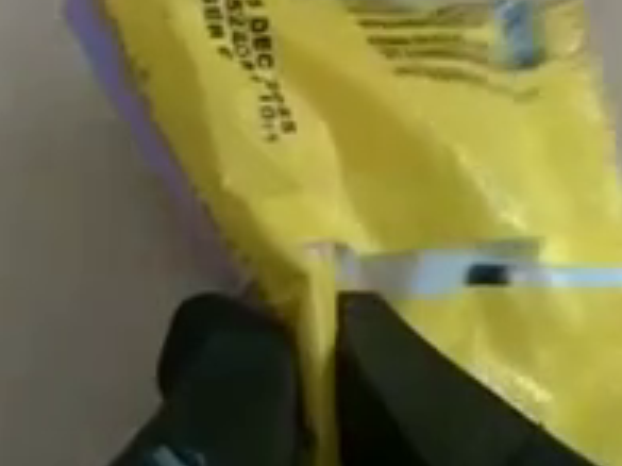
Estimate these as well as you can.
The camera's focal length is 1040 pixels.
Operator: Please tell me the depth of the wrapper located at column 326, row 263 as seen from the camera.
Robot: approx. 10 cm
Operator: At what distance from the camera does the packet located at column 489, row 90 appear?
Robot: approx. 12 cm
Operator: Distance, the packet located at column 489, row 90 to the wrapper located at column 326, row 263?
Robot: approx. 3 cm
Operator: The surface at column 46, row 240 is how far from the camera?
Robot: approx. 12 cm
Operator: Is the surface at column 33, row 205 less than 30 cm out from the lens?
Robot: yep
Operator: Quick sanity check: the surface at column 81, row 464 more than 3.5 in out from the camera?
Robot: yep
